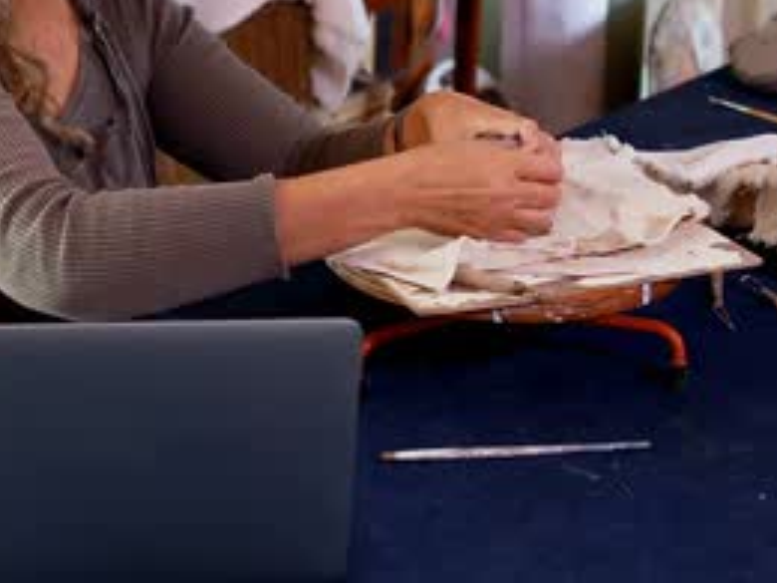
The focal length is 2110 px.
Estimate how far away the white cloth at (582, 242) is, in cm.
188.8
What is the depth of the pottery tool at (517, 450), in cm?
167.4
